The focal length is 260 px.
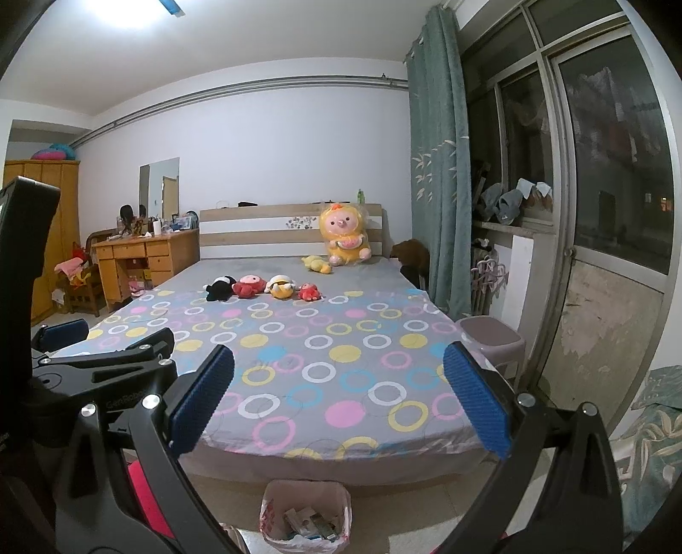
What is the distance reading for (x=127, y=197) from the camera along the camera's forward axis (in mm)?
2194

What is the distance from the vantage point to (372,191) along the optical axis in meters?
2.328

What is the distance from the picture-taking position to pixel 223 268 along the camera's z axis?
2.032 m

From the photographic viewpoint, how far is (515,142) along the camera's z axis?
1.184 metres

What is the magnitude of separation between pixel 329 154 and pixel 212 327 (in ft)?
6.115

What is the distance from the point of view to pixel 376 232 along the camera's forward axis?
2.341 m

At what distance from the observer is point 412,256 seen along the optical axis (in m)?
2.028

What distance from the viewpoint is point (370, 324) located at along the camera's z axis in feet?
3.575

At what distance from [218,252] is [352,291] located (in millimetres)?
1528

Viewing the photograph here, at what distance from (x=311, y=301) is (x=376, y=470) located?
3.064 ft

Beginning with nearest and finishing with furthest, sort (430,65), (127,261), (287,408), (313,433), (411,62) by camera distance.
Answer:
(313,433) → (287,408) → (430,65) → (411,62) → (127,261)

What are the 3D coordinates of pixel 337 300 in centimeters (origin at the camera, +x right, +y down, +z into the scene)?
(-2.5, 14.0, 137.2)

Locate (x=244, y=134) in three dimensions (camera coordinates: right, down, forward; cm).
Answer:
(-93.8, -134.1, 215.3)

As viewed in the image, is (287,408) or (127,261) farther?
(127,261)

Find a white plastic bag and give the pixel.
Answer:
(273, 512)

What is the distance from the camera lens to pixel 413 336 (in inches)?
37.98

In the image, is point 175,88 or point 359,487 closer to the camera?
point 359,487

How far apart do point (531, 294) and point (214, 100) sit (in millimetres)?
3068
